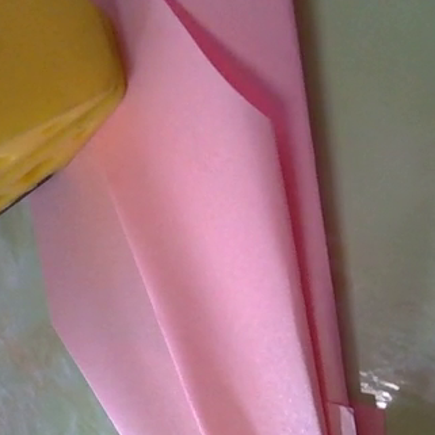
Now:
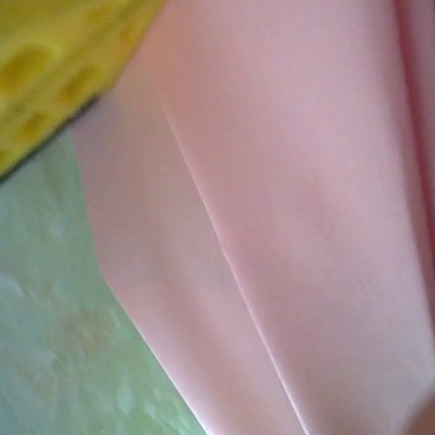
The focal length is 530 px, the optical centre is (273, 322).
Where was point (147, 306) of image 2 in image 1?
[93, 359]
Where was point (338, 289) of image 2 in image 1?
[249, 367]
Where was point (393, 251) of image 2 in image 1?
[289, 344]
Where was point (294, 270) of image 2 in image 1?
[216, 347]
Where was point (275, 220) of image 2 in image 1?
[201, 305]
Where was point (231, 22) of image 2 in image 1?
[167, 145]
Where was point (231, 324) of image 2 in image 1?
[165, 384]
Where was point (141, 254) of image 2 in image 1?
[89, 314]
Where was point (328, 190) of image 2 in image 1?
[242, 290]
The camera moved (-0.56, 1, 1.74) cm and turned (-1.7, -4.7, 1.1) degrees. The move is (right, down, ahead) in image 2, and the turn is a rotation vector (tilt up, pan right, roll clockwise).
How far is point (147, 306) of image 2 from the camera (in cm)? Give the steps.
In image 1: (93, 359)
Lens distortion: small
Corrected for the turn = (93, 359) rotated by (1.7, 4.7, -1.1) degrees = (141, 345)
Parallax in y = 345 - 306 = 39 px
Pixels from centre = 345 - 322 = 23 px
Depth = (focal length * move down - pixels from centre * move ahead) / parallax = (530 * 1 - 23 * 1.74) / 39 = (530 - 40.02) / 39 = 489.98 / 39 = 12.6 cm
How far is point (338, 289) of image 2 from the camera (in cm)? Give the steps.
In image 1: (249, 367)
Lens distortion: small
Corrected for the turn = (249, 367) rotated by (1.7, 4.7, -1.1) degrees = (293, 351)
Parallax in y = 351 - 289 = 62 px
Pixels from centre = 351 - 322 = 29 px
Depth = (focal length * move down - pixels from centre * move ahead) / parallax = (530 * 1 - 29 * 1.74) / 62 = (530 - 50.46) / 62 = 479.54 / 62 = 7.7 cm
